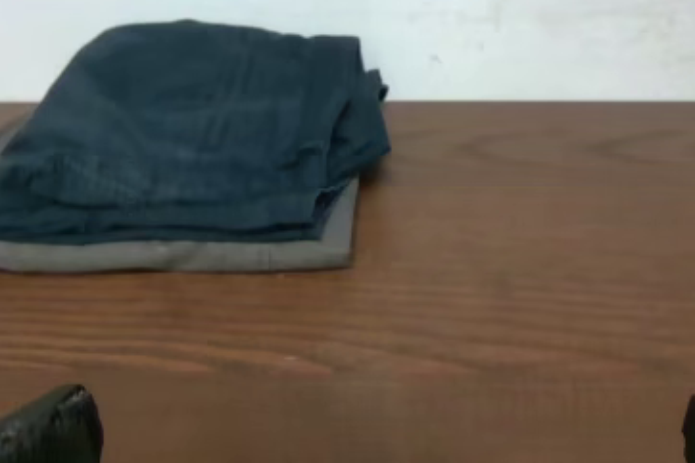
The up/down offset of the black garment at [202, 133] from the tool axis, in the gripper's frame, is 3.4 inches down.
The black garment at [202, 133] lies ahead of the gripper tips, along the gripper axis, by 13.9 inches.
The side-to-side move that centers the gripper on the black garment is 5.5 inches to the left.
